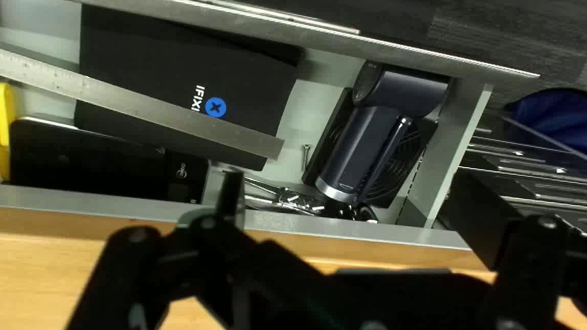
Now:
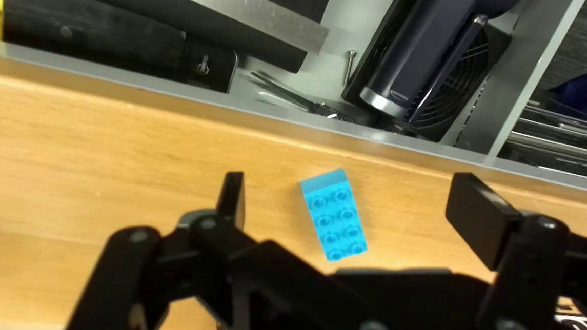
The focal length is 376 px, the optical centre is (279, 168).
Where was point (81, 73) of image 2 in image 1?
[82, 209]
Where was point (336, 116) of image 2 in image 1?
[298, 197]
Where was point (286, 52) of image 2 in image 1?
[251, 158]
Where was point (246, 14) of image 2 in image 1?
[214, 134]
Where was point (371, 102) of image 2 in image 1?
[324, 191]
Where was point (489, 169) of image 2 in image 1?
[423, 246]
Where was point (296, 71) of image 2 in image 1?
[260, 170]
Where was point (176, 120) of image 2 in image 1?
hidden
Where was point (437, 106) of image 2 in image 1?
[381, 185]
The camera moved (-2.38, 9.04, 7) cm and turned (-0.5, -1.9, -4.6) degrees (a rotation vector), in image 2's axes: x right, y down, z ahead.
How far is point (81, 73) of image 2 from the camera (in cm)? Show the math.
In image 1: (82, 209)
Lens distortion: small
Without the rotation = (82, 209) rotated by (0.5, 1.9, 4.6) degrees = (95, 190)
Parallax in y = 190 − 73 = 117 px
Pixels from centre = 190 − 168 = 22 px
Depth = (focal length × move down − pixels from centre × move ahead) ÷ parallax = (376 × 9.04 − 22 × 7) ÷ 117 = (3399.04 − 154) ÷ 117 = 3245.04 ÷ 117 = 27.7 cm
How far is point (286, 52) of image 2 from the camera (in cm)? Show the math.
In image 1: (251, 158)
Lens distortion: small
Without the rotation = (251, 158) rotated by (0.5, 1.9, 4.6) degrees = (265, 153)
Parallax in y = 153 − 52 = 101 px
Pixels from centre = 153 − 168 = -15 px
Depth = (focal length × move down − pixels from centre × move ahead) ÷ parallax = (376 × 9.04 − (-15) × 7) ÷ 101 = (3399.04 − (-105)) ÷ 101 = 3504.04 ÷ 101 = 34.7 cm
